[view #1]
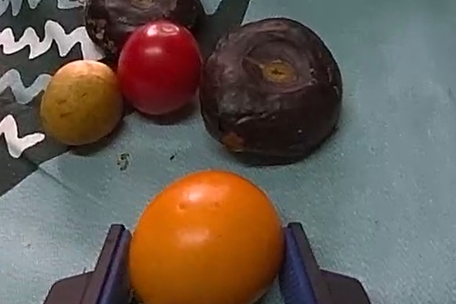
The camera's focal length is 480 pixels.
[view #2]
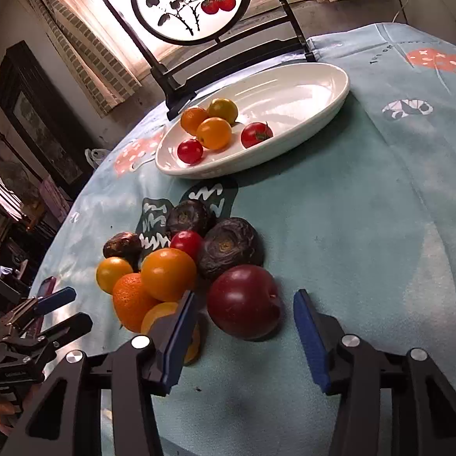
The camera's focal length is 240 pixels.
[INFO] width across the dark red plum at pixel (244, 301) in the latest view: 3.7 cm
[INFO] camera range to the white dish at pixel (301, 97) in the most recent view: 26.2 cm
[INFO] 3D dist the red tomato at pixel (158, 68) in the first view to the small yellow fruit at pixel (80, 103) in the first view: 2.7 cm
